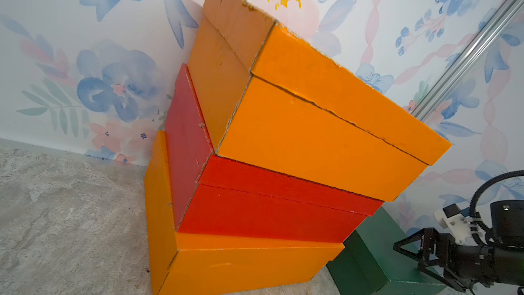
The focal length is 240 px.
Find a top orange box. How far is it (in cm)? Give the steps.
Position in the image: (295, 119)
Edges: (260, 166), (333, 61)
Apparent span = √((333 − 260)² + (166 − 61)²) = 128 px
Physical span ≈ 11.6 cm
Distance from the camera = focal length × physical span ÷ apparent span = 240 × 11.6 ÷ 128 = 21.8 cm
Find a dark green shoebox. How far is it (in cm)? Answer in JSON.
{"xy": [369, 270], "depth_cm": 49.3}
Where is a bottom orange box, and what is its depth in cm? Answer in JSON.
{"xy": [198, 264], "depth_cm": 31.0}
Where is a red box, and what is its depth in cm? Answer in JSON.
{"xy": [232, 197], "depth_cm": 28.2}
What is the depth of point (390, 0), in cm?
52.4
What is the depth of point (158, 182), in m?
0.385
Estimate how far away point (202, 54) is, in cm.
32.7
